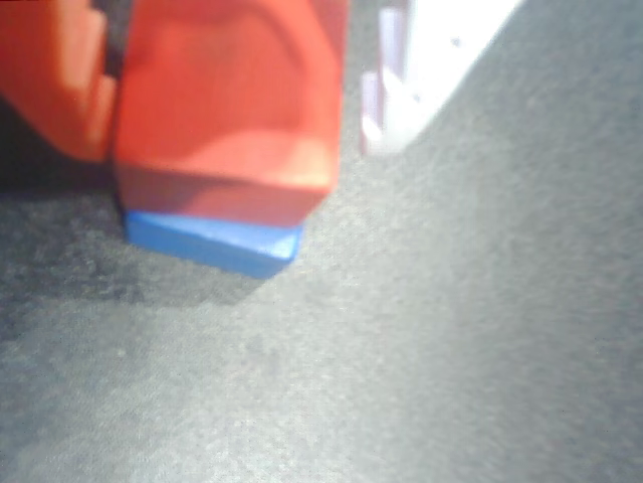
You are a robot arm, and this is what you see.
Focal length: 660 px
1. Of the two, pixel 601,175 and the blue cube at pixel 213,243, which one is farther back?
pixel 601,175
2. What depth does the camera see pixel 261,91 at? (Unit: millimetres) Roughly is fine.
81
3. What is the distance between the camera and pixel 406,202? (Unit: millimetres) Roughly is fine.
112
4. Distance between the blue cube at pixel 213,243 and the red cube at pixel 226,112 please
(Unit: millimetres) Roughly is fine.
23
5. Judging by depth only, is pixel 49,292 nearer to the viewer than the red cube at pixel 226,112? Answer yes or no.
no
